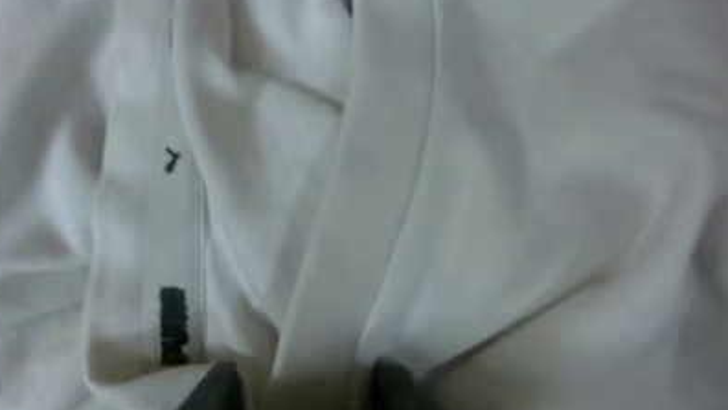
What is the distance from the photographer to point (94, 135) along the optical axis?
0.111 metres

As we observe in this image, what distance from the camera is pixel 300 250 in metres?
0.098

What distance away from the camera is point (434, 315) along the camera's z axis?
9.5cm

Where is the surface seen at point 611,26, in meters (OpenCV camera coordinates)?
(0.040, -0.029, 0.099)

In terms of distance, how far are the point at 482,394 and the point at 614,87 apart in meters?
0.052

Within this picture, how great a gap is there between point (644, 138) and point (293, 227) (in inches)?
2.22

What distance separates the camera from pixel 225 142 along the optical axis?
4.01 inches

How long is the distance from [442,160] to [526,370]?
1.36 inches

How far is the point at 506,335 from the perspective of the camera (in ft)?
0.310

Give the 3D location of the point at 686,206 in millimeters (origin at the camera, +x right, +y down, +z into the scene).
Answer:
(48, 0, 92)

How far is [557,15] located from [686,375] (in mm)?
60

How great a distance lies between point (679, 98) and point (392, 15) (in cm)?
4.7

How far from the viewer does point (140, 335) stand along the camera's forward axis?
101 mm

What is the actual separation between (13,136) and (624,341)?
0.112m

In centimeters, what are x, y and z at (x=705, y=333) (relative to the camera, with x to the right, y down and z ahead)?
(5.2, 2.0, 9.6)

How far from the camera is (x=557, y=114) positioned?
98 mm

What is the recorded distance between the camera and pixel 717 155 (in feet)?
0.303

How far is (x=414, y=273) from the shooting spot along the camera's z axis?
0.315 feet
